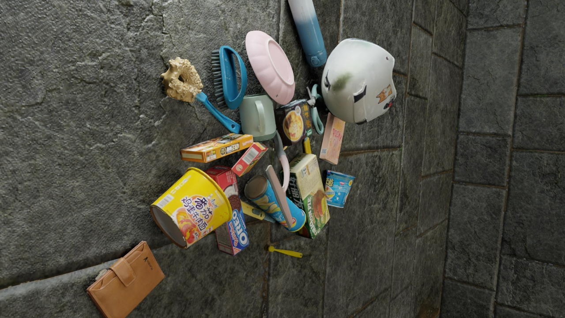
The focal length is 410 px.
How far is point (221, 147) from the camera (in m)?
0.872
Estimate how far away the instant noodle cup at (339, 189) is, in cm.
133.8
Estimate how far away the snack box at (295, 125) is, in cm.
113.7
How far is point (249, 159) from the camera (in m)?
0.917
